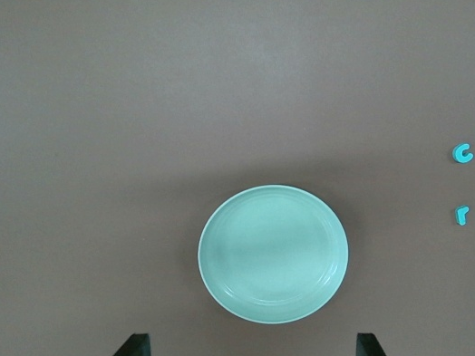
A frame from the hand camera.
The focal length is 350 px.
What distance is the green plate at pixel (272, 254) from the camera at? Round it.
0.48 m.
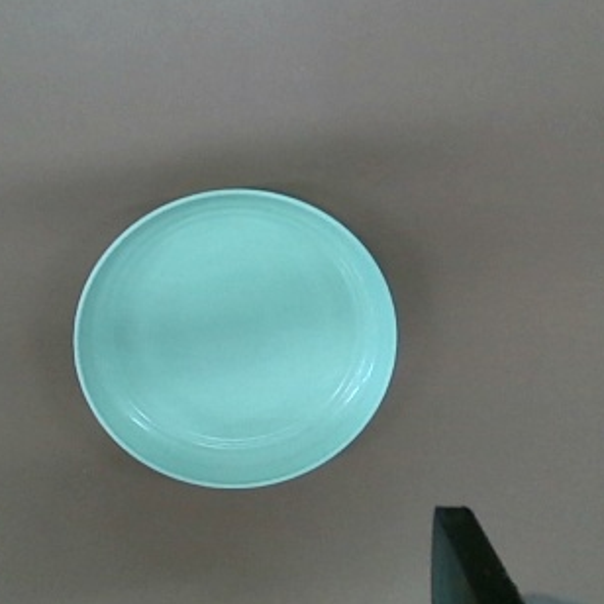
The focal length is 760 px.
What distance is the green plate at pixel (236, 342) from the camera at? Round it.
0.48 m.
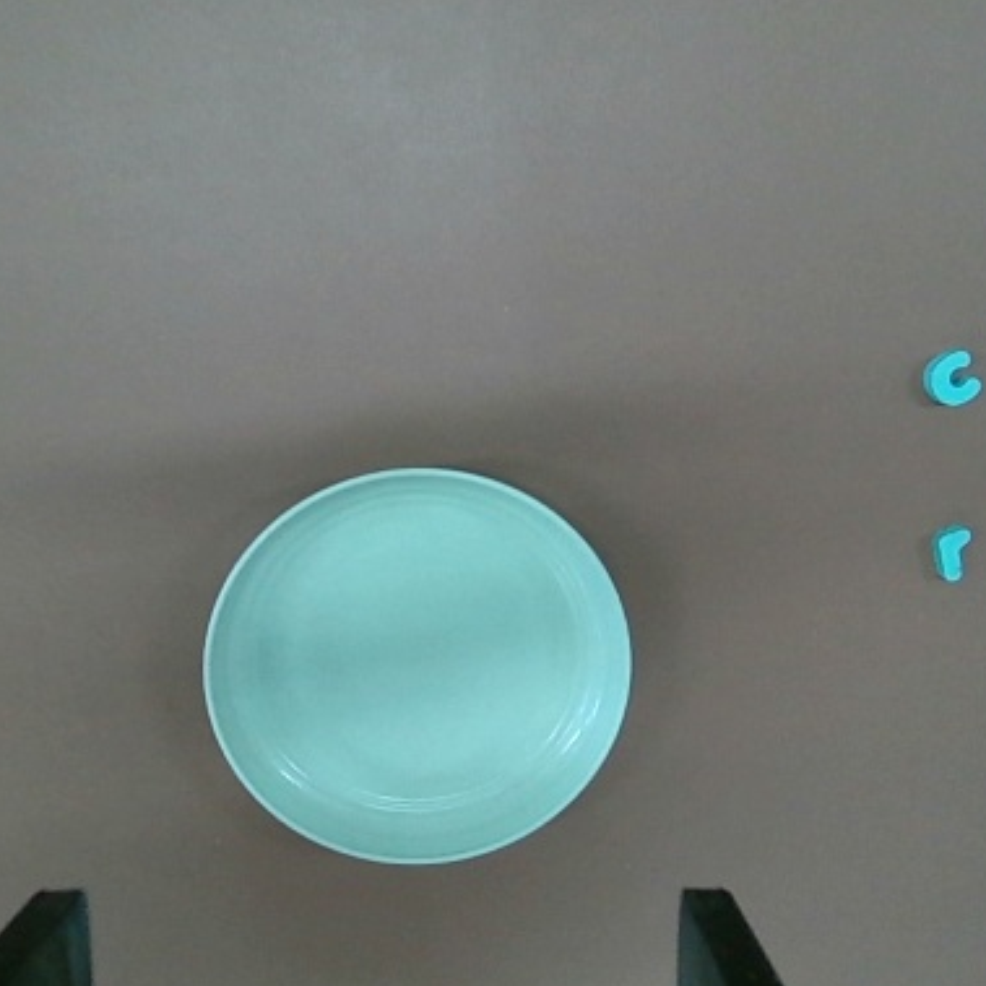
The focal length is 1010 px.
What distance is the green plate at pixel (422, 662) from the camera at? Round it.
0.49 m.
